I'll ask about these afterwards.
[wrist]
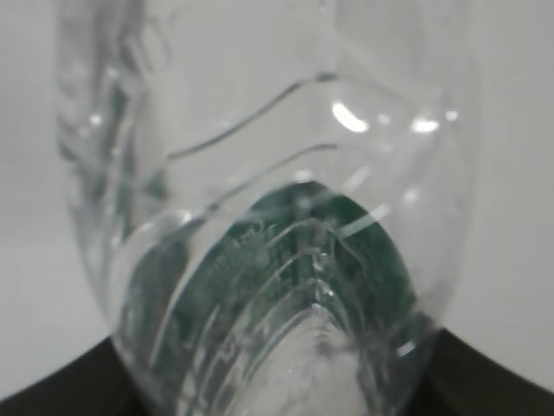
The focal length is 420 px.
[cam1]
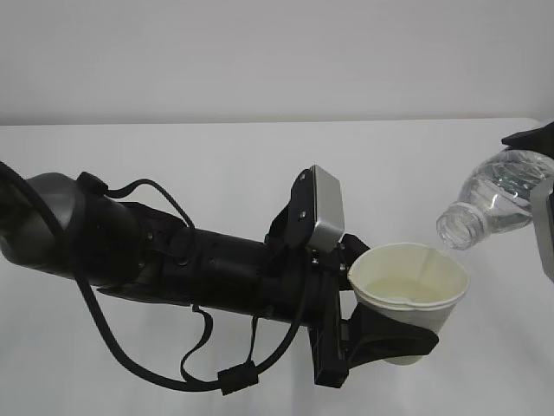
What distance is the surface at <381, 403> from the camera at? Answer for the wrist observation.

9.2 centimetres

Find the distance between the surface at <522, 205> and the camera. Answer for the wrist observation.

38.0 centimetres

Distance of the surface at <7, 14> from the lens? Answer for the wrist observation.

24.0 centimetres

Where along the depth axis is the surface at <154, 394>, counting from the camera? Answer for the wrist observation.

7.8 centimetres

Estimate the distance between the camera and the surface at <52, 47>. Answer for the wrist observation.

27.0 centimetres

